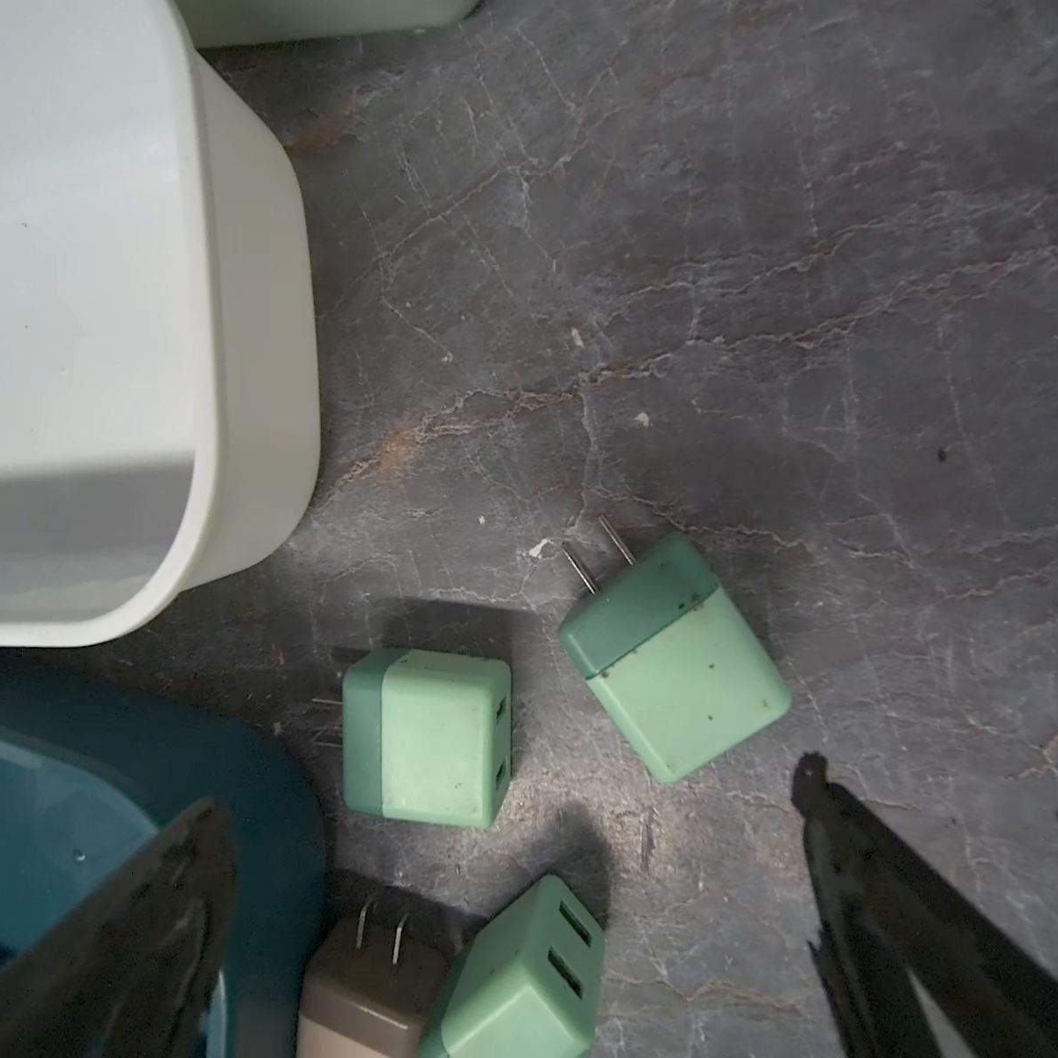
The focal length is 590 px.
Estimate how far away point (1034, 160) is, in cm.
14.5
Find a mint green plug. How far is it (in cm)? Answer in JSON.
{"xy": [662, 644], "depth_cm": 14.8}
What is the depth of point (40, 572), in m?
0.231
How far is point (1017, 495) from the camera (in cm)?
14.9
